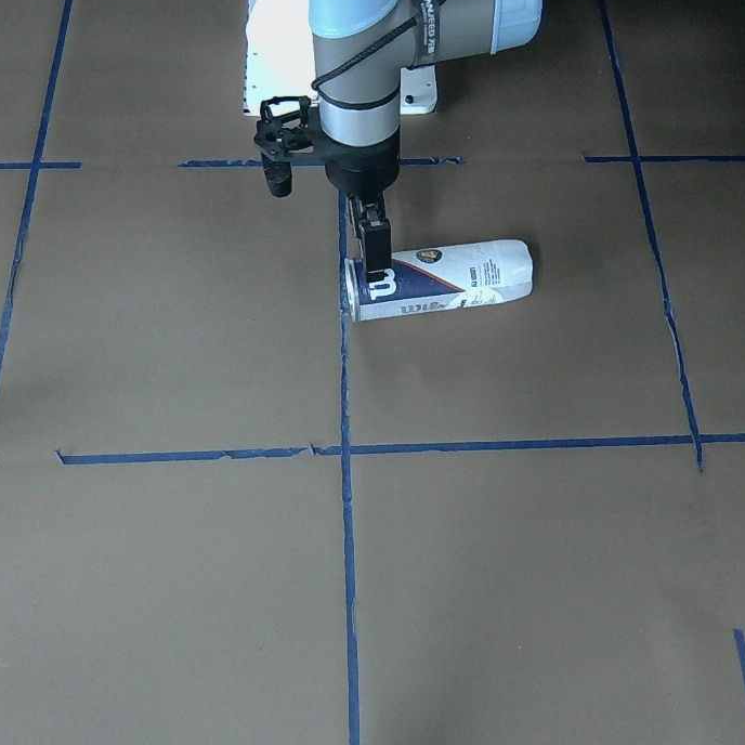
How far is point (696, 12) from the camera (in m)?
1.136
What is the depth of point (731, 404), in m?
0.879
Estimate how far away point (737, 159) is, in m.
1.027
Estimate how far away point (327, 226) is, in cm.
95.5
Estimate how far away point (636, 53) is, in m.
1.096
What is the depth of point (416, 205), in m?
0.970
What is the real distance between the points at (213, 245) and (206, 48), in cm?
33.4
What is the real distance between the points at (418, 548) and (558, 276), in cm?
38.2
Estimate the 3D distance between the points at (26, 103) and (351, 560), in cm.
75.3
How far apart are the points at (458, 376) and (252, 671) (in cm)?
38.6
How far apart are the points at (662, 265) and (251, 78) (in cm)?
60.6
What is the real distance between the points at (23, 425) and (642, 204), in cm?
80.7
